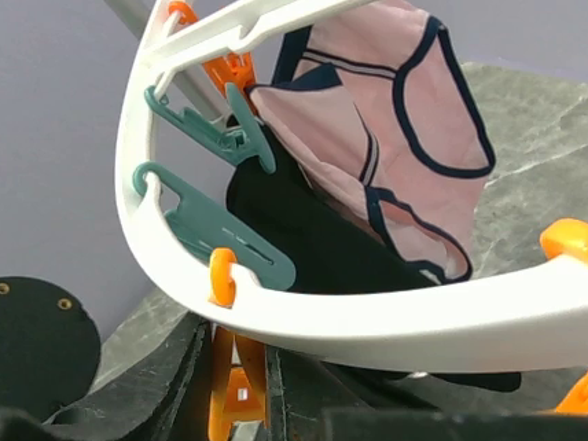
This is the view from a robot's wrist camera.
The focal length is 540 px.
Q1. By what amount is pixel <107, 11> deeper than pixel <341, 154> in centimetres? Answer in a sentence.
A1. It's 41.4 cm farther away.

Q2. Out of the small pink garment at pixel <386, 116> and the orange clothespin at pixel <239, 390>, which one is the farther away? Tell me briefly.
A2. Farther: the small pink garment

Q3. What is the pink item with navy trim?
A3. A pair of underwear

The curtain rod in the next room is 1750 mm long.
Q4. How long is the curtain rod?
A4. The curtain rod is 1750 mm long.

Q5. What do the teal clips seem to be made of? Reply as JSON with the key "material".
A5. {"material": "plastic"}

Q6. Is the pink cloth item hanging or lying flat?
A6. It is hanging from the rack.

